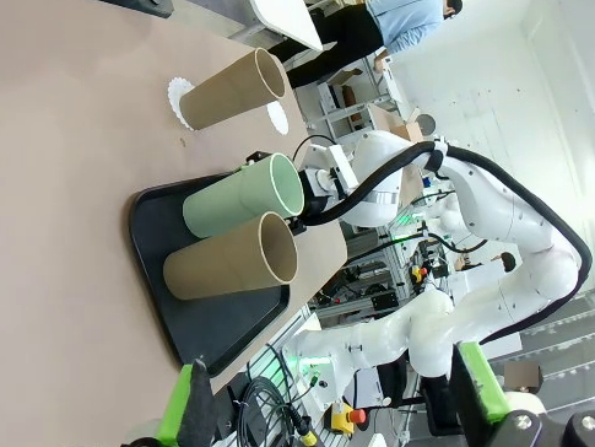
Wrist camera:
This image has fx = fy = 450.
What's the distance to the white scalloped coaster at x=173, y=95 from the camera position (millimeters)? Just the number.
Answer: 681
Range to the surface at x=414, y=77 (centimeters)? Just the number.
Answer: 534.7
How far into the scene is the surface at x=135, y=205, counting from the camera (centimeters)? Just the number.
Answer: 53.5
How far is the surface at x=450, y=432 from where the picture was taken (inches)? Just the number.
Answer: 120.0
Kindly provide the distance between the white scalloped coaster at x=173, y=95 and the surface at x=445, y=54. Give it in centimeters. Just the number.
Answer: 529.0
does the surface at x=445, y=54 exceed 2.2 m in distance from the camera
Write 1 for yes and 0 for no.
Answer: 1
